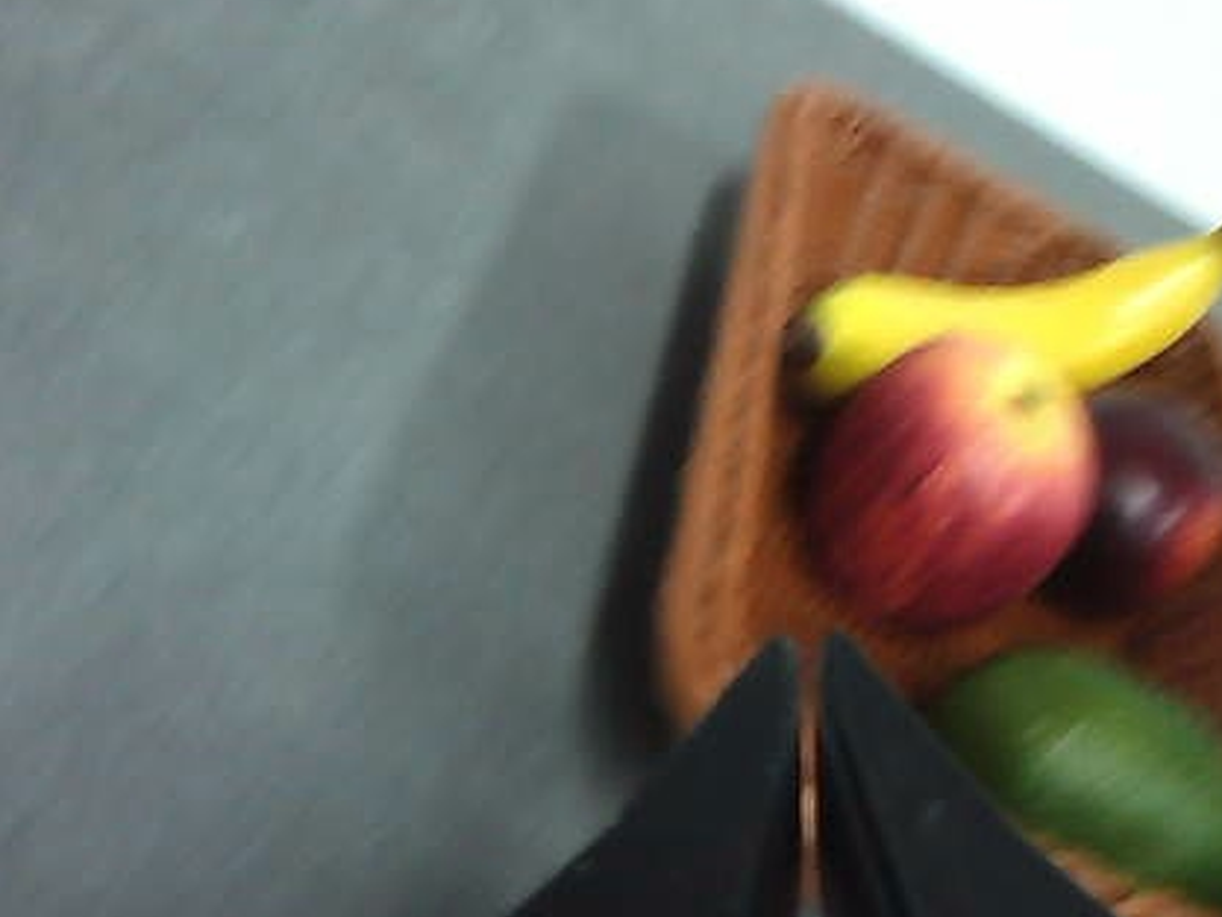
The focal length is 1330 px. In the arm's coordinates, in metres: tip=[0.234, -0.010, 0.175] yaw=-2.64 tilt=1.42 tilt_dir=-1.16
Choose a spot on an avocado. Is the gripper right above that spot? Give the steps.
Avocado: pixel (1111, 765)
Spot straight below the gripper: below the picture
Offset right in the picture ≈ 0.121 m
Offset up in the picture ≈ 0.111 m
Picture right, in the arm's axes = (cos(yaw), sin(yaw)) = (cos(-2.64), sin(-2.64)) = (-0.877, -0.481)
Picture up, in the arm's axes = (-sin(yaw), cos(yaw)) = (0.481, -0.877)
Move = offset right × picture right + offset up × picture up = 0.121 × (-0.877, -0.481) + 0.111 × (0.481, -0.877) = (-0.053, -0.156) m
Goal = tip + move = (0.234, -0.010) + (-0.053, -0.156) = (0.181, -0.166) m
Distance to move = √((-0.053)² + (-0.156)²) = 0.165 m
Lined up (within 0.02 m)? 0.165 ≥ 0.02, so no
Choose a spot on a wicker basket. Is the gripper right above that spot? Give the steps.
Wicker basket: pixel (732, 445)
Spot straight below the gripper: below the picture
Offset right in the picture ≈ 0.025 m
Offset up in the picture ≈ 0.155 m
Picture right, in the arm's axes = (cos(yaw), sin(yaw)) = (cos(-2.64), sin(-2.64)) = (-0.877, -0.481)
Picture up, in the arm's axes = (-sin(yaw), cos(yaw)) = (0.481, -0.877)
Move = offset right × picture right + offset up × picture up = 0.025 × (-0.877, -0.481) + 0.155 × (0.481, -0.877) = (0.053, -0.148) m
Goal = tip + move = (0.234, -0.010) + (0.053, -0.148) = (0.287, -0.158) m
Distance to move = √(0.053² + (-0.148)²) = 0.157 m
Lined up (within 0.02 m)? 0.157 ≥ 0.02, so no
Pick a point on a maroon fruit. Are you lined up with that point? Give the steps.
Maroon fruit: pixel (1161, 501)
Spot straight below the gripper: below the picture
Offset right in the picture ≈ 0.159 m
Offset up in the picture ≈ 0.219 m
Picture right, in the arm's axes = (cos(yaw), sin(yaw)) = (cos(-2.64), sin(-2.64)) = (-0.877, -0.481)
Picture up, in the arm's axes = (-sin(yaw), cos(yaw)) = (0.481, -0.877)
Move = offset right × picture right + offset up × picture up = 0.159 × (-0.877, -0.481) + 0.219 × (0.481, -0.877) = (-0.034, -0.269) m
Goal = tip + move = (0.234, -0.010) + (-0.034, -0.269) = (0.200, -0.279) m
Distance to move = √((-0.034)² + (-0.269)²) = 0.271 m
Lined up (within 0.02 m)? 0.271 ≥ 0.02, so no
